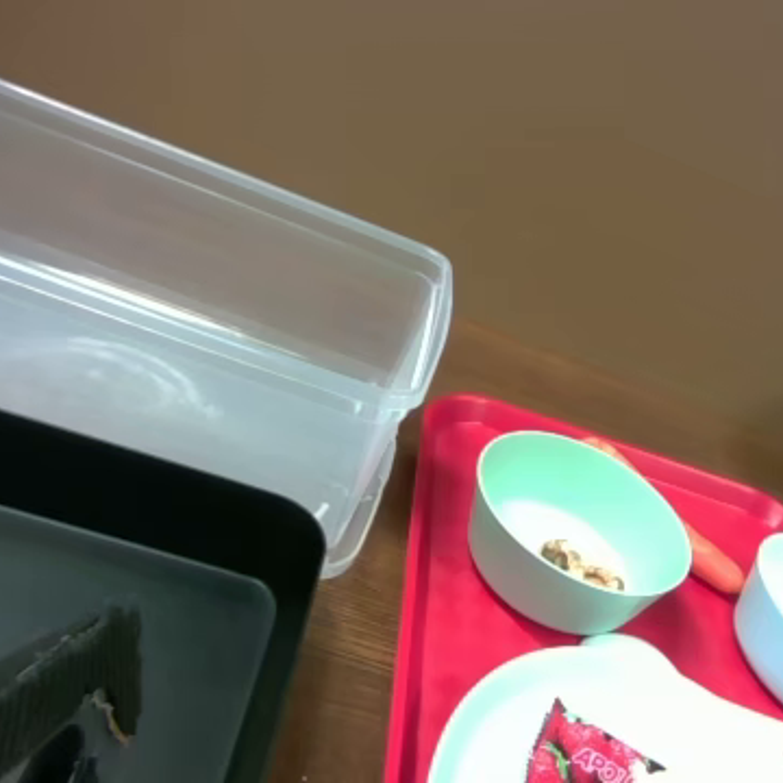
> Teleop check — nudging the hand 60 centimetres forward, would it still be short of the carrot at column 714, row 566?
no
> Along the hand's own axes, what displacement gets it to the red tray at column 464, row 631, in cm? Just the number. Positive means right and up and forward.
-1.0, -16.9, 17.3
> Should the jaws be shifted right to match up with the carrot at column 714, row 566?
yes
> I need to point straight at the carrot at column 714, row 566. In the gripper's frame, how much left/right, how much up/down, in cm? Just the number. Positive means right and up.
13.6, -20.6
